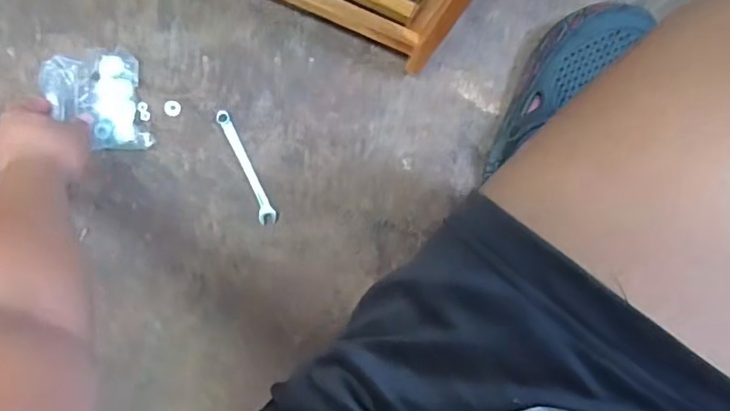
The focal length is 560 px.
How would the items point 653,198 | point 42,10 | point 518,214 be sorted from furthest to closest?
point 42,10, point 518,214, point 653,198

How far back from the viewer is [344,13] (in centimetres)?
61.7

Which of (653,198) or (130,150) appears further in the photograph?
(130,150)

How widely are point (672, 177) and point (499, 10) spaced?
1.657 ft

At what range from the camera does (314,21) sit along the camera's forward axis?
0.655 metres

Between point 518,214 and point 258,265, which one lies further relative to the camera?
point 258,265

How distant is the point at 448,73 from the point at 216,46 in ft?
0.913

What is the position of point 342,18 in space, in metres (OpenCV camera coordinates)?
(-0.025, -0.207, 0.621)

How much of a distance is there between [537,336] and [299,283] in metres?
0.474

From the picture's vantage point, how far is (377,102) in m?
0.674

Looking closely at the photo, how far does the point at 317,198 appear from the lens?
0.682 meters

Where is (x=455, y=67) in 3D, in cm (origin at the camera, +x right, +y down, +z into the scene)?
(11.0, -16.9, 68.2)

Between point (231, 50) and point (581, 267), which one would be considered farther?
point (231, 50)

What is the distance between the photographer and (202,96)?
0.656 metres

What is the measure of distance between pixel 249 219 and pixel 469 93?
30.9 cm

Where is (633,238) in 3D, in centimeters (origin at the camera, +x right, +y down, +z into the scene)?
(10.9, 1.3, 22.8)

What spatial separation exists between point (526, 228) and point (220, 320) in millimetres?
514

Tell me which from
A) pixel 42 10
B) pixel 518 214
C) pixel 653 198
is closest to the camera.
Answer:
pixel 653 198

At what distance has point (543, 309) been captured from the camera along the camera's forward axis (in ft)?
0.798

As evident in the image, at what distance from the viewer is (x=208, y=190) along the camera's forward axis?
26.40 inches

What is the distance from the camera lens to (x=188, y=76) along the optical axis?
2.136 ft

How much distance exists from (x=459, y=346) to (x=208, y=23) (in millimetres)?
525

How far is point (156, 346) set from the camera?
2.221 feet
